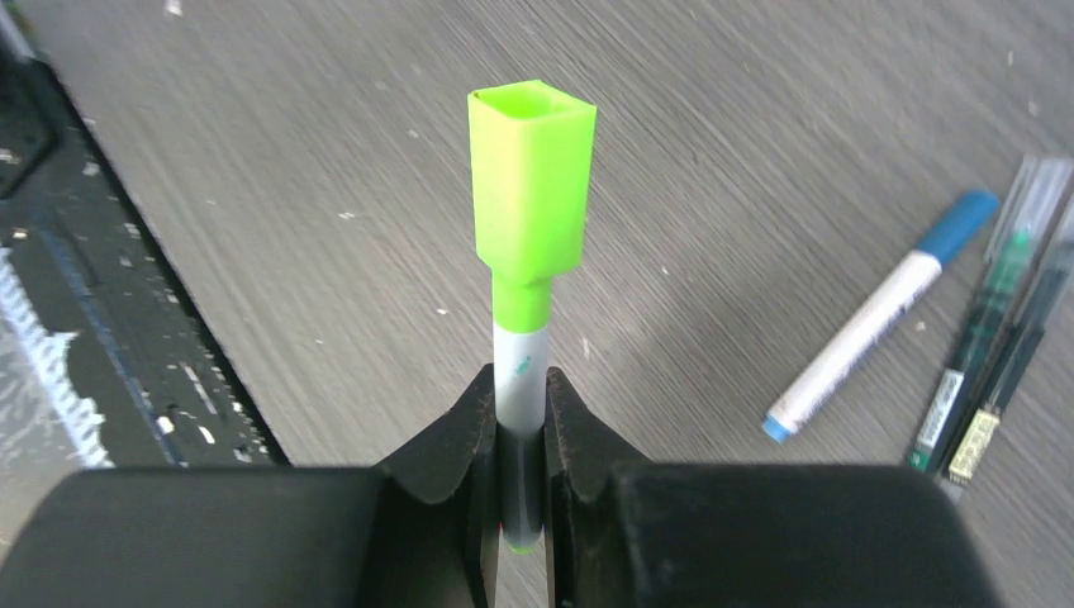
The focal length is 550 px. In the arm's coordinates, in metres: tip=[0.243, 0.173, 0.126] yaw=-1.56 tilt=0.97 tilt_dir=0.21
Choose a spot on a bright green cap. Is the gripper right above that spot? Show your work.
Bright green cap: at (538, 138)
Where the gripper would land: (589, 364)
Offset right in the image ≈ 0.027 m (as if seen from straight overhead; perspective puts the point's pixel left of the landing spot)
Offset up in the image ≈ 0.033 m
Image right, in the arm's axes = (cos(yaw), sin(yaw)) = (cos(-1.56), sin(-1.56)) = (0.011, -1.000)
Image up, in the arm's axes = (-sin(yaw), cos(yaw)) = (1.000, 0.011)
Move = offset right × image right + offset up × image up = 0.027 × (0.011, -1.000) + 0.033 × (1.000, 0.011) = (0.033, -0.027) m
Goal = tip + move = (0.243, 0.173) + (0.033, -0.027) = (0.276, 0.146) m
Length of the move = √(0.033² + (-0.027)²) = 0.043 m
Lined up (within 0.02 m)? 0.043 ≥ 0.02, so no
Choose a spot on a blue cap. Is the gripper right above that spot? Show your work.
Blue cap: at (974, 208)
Where the gripper would land: (589, 364)
Offset right in the image ≈ 0.151 m
Offset up in the image ≈ 0.060 m
Image right, in the arm's axes = (cos(yaw), sin(yaw)) = (cos(-1.56), sin(-1.56)) = (0.011, -1.000)
Image up, in the arm's axes = (-sin(yaw), cos(yaw)) = (1.000, 0.011)
Move = offset right × image right + offset up × image up = 0.151 × (0.011, -1.000) + 0.060 × (1.000, 0.011) = (0.062, -0.150) m
Goal = tip + move = (0.243, 0.173) + (0.062, -0.150) = (0.305, 0.023) m
Length of the move = √(0.062² + (-0.150)²) = 0.162 m
Lined up (within 0.02 m)? 0.162 ≥ 0.02, so no
